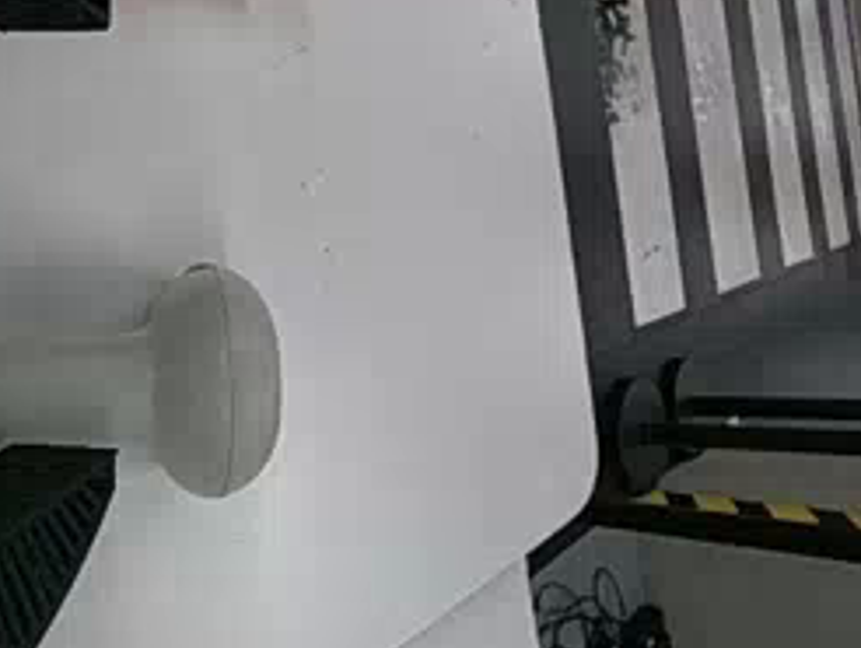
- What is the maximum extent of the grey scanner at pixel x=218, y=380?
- Approx. 6.3 cm.
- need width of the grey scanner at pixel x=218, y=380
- Approx. 3.3 cm.
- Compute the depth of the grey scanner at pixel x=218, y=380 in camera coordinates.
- Approx. 19.6 cm.
